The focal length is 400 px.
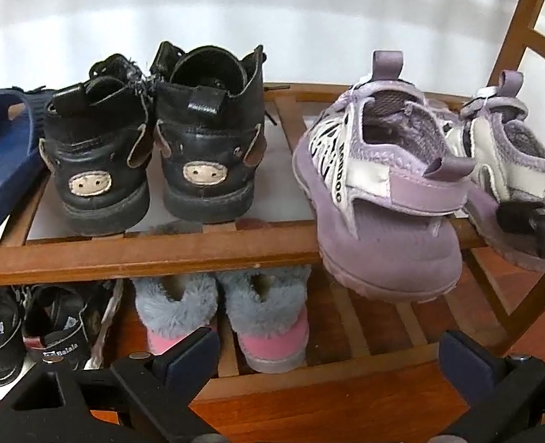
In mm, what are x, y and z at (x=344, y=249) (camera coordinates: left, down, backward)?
(-35, 14, -193)

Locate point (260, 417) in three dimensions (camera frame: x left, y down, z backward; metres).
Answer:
(0.018, 0.205, -0.383)

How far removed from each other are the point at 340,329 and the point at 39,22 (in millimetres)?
445

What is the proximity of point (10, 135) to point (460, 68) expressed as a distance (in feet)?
1.504

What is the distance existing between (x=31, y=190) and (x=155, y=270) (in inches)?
5.04

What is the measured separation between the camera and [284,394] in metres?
0.403

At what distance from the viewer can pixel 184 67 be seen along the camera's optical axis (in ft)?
0.720

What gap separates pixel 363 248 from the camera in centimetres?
18.9

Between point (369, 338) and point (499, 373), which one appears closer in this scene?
point (499, 373)

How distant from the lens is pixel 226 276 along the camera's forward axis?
1.186 feet

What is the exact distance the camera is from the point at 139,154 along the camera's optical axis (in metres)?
0.220

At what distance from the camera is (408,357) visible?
389 mm

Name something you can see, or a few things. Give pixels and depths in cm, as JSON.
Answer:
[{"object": "rack", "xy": [110, 258], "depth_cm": 21.0}, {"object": "floor", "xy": [361, 397], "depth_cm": 40.3}]

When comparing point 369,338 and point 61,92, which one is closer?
point 61,92

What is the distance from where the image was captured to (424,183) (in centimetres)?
16.7

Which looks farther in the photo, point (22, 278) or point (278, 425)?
point (278, 425)

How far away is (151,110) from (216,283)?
0.181 m

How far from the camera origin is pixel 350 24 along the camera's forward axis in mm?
348
